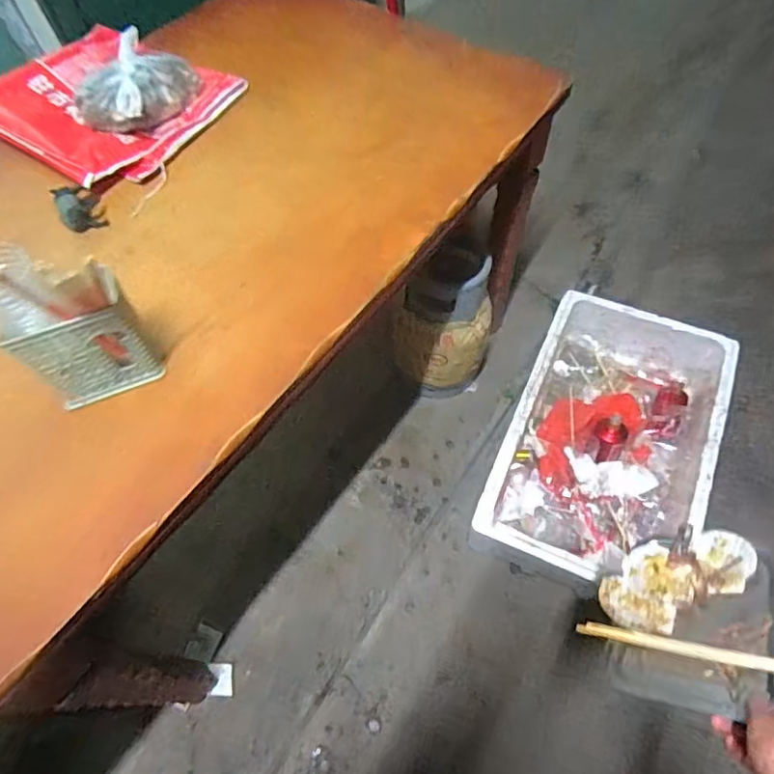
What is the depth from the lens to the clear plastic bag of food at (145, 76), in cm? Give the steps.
Opposite edges: (168, 53), (102, 131)
True size parallel to the image plane ~ 17.9 cm
Size in the image = sqrt((168 - 102)**2 + (131 - 53)**2) = 102 px
Focal length ~ 550 px
Distance = focal length * true size / size in the image = 550 * 17.9 / 102 = 96.5 cm
